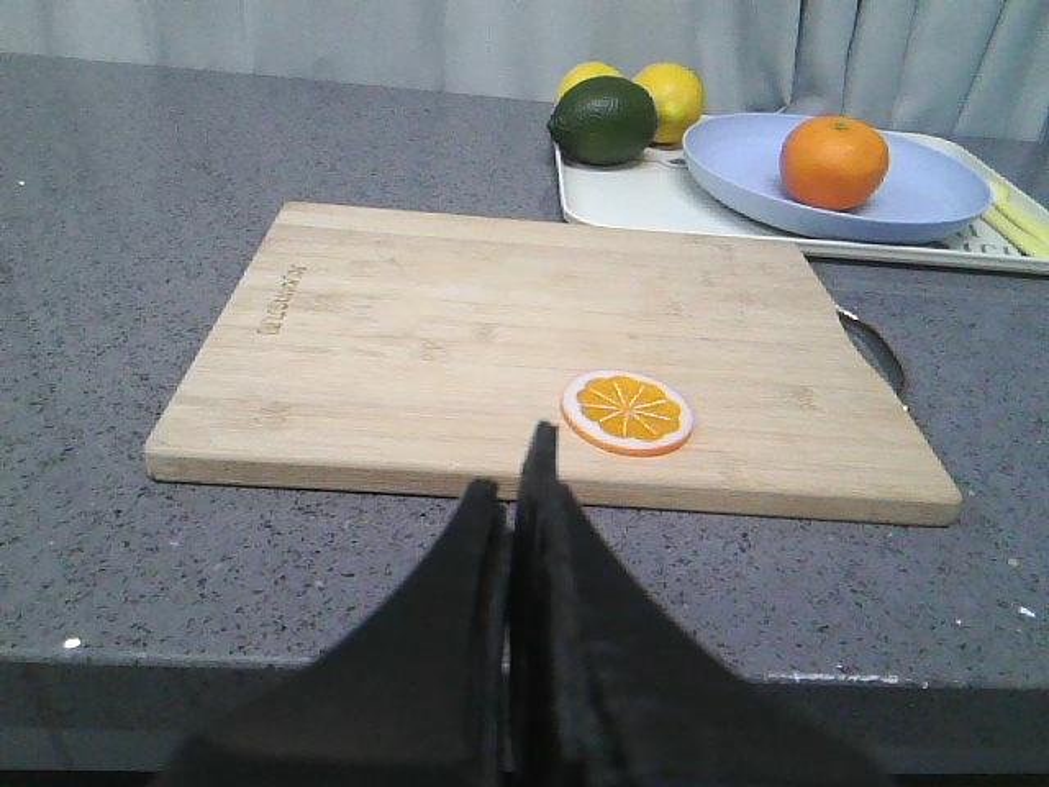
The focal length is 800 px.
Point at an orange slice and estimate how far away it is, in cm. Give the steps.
Location: (631, 413)
Edge pixels: (563, 400), (692, 425)
Span in pixels = √((692 - 563)² + (425 - 400)²) = 131 px
Real span ≈ 5.7 cm
Distance from the camera = focal length × real span / span in pixels = 800 × 5.7 / 131 = 34.8 cm
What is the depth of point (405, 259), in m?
0.459
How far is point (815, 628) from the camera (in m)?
0.290
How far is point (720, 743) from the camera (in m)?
0.060
